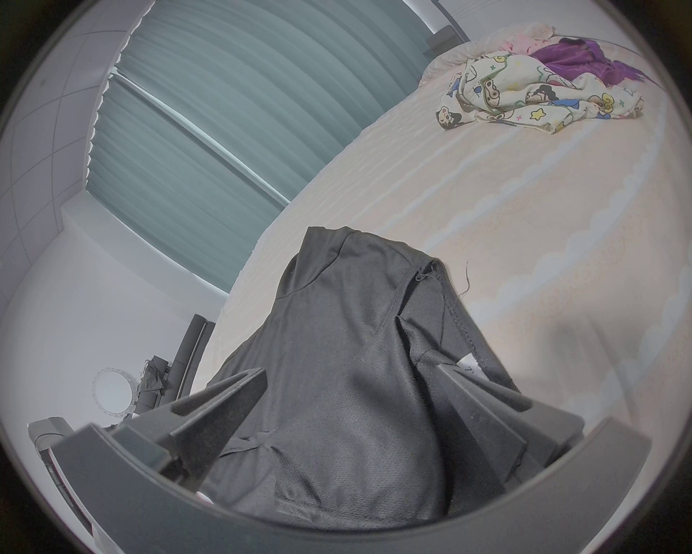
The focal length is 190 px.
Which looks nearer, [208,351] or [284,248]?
[284,248]

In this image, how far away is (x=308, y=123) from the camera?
3.598ft

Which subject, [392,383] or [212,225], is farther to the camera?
[212,225]

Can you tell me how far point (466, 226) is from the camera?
139 millimetres

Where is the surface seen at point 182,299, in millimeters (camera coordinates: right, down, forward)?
(-1938, 265, 1768)

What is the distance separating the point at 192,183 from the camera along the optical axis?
1.266 m

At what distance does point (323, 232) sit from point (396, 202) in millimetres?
144

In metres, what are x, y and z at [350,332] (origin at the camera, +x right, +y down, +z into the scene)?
(0.004, 0.050, 0.166)

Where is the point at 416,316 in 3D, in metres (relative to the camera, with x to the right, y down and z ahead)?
(0.052, 0.029, 0.130)

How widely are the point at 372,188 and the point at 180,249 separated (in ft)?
7.781

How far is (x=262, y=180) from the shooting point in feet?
4.460

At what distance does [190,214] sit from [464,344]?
86.18 inches

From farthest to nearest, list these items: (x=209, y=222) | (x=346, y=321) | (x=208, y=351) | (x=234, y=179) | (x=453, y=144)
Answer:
(x=209, y=222)
(x=234, y=179)
(x=208, y=351)
(x=453, y=144)
(x=346, y=321)

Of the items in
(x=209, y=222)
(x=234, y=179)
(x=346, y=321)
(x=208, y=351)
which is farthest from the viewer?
(x=209, y=222)

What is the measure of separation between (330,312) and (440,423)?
147mm

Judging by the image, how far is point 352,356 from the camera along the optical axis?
14.9 cm

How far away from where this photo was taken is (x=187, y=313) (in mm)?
1772

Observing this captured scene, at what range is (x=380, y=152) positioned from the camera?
0.426 metres

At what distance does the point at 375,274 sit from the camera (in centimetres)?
18.4

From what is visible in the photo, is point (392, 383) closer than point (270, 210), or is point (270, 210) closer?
point (392, 383)

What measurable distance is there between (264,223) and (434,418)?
72.34 inches

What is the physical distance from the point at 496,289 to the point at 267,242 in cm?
98.0

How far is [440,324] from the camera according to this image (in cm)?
11.4
